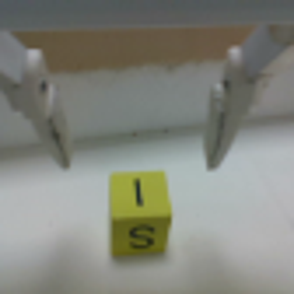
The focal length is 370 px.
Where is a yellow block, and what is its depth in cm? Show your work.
Pixel: (141, 204)
Edge pixels: (138, 172), (142, 249)
Size in the image = √((142 − 138)² + (249 − 172)²) = 77 px
Real size ≈ 4.3 cm
Distance from the camera = focal length × real size ÷ size in the image = 370 × 4.3 ÷ 77 = 20.7 cm
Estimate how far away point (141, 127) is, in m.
0.29
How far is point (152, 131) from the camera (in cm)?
29.3
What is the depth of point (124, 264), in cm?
21.1
